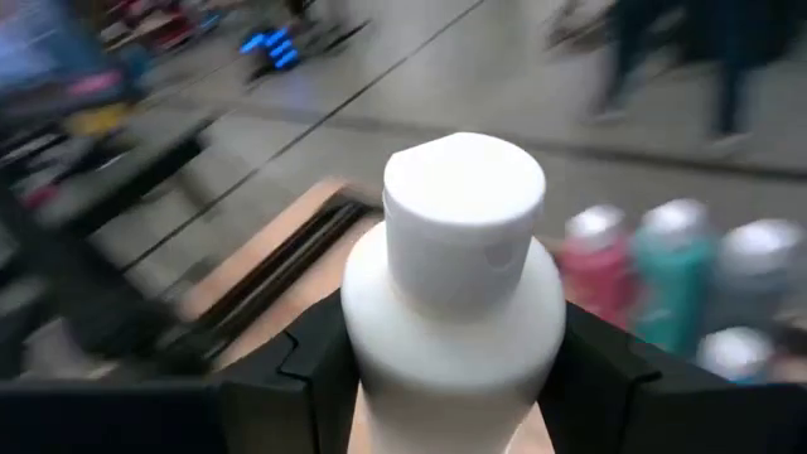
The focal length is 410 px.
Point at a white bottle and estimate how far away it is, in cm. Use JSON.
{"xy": [455, 307], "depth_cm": 7.3}
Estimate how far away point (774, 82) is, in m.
2.03
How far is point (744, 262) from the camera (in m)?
0.27
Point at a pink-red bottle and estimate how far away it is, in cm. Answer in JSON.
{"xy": [595, 254], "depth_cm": 32.5}
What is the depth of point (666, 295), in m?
0.32
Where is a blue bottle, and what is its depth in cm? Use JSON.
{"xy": [673, 246], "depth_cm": 30.4}
